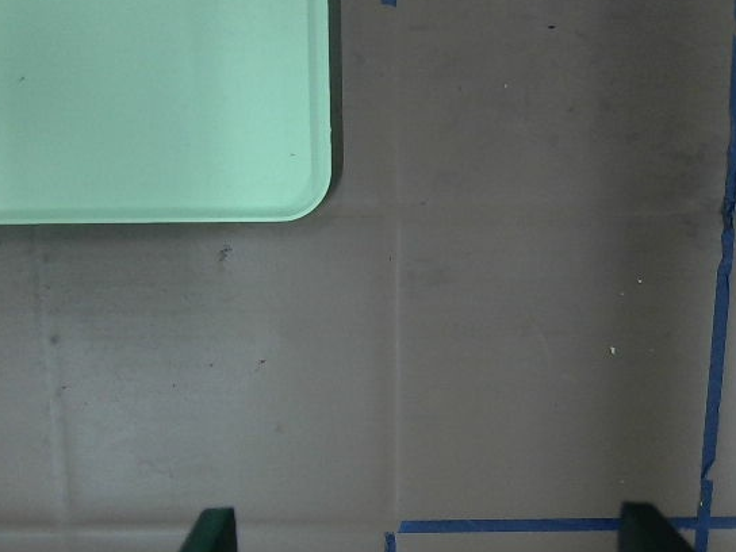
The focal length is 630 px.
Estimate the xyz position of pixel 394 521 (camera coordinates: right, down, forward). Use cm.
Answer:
(2.0, 18.4, 46.4)

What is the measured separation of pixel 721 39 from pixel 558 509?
1.142ft

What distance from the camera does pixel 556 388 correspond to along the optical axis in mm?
451

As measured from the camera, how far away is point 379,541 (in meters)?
0.466

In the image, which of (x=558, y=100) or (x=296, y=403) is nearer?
(x=558, y=100)

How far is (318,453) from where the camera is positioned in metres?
0.457

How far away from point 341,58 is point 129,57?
14.0 cm

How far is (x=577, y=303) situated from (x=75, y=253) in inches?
13.88

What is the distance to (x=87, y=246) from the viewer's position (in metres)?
0.437

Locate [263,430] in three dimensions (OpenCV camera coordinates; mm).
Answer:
(-76, 113, 455)

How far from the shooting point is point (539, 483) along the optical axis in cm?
46.0

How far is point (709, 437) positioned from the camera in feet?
1.490

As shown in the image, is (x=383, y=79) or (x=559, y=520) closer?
(x=383, y=79)

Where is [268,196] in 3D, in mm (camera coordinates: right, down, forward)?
(-68, -54, 433)

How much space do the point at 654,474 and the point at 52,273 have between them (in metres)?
0.457

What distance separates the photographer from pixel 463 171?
1.414 feet

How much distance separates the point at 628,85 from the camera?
1.389 ft

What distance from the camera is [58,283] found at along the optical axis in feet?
1.446

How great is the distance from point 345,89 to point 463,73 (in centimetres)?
7.9

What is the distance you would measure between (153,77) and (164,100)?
0.63 inches

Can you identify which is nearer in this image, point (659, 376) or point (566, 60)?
point (566, 60)
